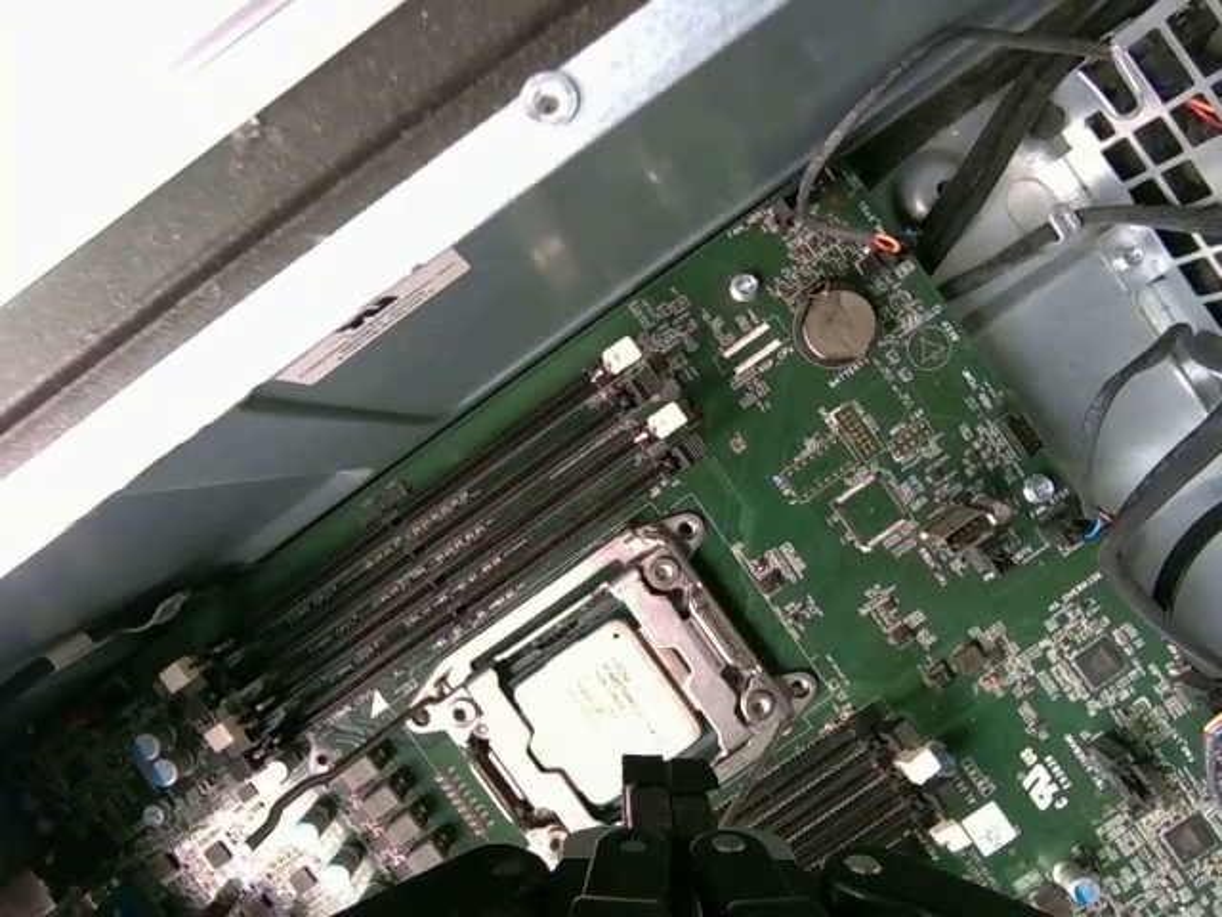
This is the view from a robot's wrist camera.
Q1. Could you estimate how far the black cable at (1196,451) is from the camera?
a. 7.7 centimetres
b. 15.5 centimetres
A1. b. 15.5 centimetres

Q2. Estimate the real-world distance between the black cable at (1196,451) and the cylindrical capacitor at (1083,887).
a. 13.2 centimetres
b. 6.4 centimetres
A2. a. 13.2 centimetres

